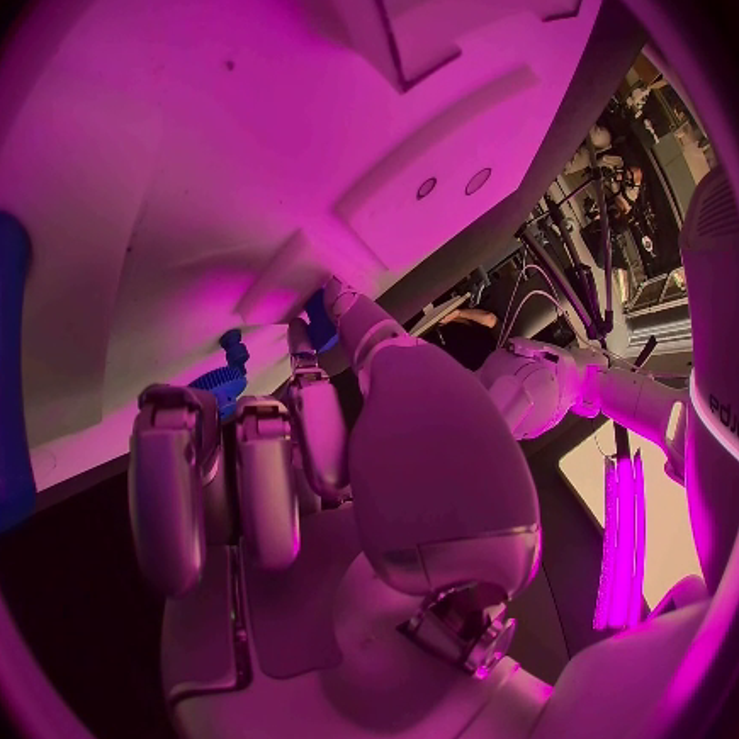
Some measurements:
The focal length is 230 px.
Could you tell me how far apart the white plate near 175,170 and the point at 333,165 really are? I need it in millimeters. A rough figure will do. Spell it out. Fifty-three millimetres
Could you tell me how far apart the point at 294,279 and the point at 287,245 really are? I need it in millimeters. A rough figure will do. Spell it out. Sixteen millimetres
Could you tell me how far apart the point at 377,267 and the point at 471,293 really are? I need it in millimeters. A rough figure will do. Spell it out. One thousand three hundred eighty-nine millimetres
